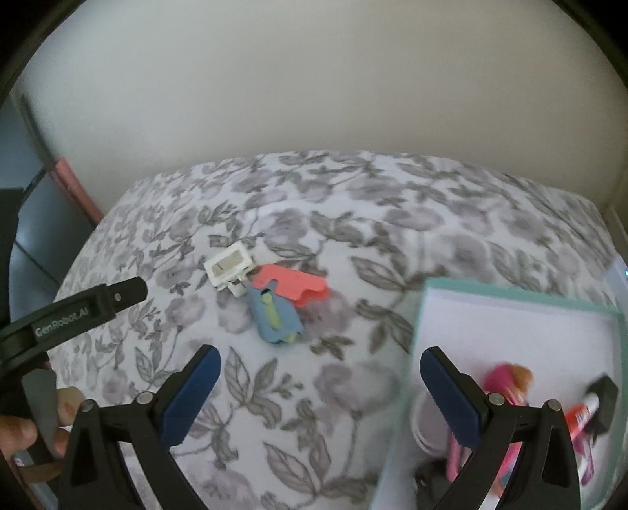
Operator: How far does the surface at (344, 223) lie from the point of view of this shot?
Robot: 26.8 cm
Operator: What depth does the camera see the surface at (320, 320) at?
Robot: 22.0 cm
Operator: Would the surface at (422, 328) be farther from the viewpoint than the surface at (355, 471)? Return a boolean.
Robot: True
Operator: Nearer to camera: the surface at (382, 269), or the surface at (318, 380)?
Robot: The surface at (318, 380)
Operator: How far from the camera would you say the surface at (133, 148) is?
Robot: 52.0 cm
